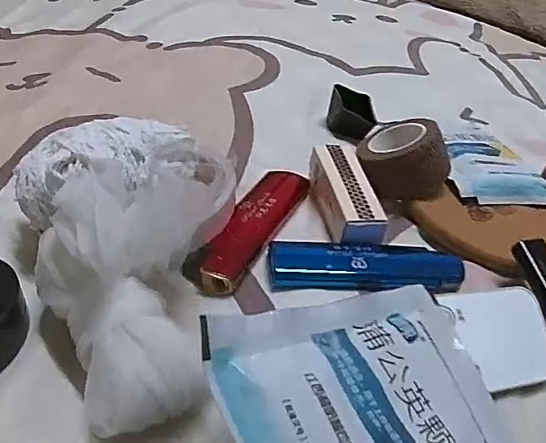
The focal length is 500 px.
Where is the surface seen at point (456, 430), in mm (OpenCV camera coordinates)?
(51, 58, 123)

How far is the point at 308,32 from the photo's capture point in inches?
16.98

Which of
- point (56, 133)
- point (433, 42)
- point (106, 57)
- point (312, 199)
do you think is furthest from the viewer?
point (433, 42)

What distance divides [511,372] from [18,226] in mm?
213

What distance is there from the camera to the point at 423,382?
4.99 inches

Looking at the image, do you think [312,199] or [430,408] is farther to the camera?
[312,199]

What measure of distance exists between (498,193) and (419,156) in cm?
5.5

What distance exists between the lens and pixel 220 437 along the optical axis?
0.14 m

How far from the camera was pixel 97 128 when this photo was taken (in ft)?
0.63

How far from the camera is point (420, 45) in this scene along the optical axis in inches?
17.72

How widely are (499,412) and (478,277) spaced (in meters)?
0.07

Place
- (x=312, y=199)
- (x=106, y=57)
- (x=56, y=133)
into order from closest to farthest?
(x=56, y=133) → (x=312, y=199) → (x=106, y=57)

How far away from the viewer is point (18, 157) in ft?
0.81

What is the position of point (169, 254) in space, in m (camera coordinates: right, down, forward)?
(-0.034, 0.010, 0.159)

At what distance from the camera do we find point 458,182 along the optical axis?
0.798 ft

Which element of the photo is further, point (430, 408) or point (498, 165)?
point (498, 165)

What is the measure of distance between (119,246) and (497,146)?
0.771 ft

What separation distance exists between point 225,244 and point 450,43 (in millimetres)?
397

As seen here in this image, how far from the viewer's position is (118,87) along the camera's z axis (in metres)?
0.32

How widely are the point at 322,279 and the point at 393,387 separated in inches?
2.82

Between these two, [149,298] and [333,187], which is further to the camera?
[333,187]

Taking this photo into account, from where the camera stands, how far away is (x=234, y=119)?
0.30 m

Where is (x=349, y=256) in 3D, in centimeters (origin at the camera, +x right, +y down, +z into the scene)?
(3.0, 1.4, 19.4)
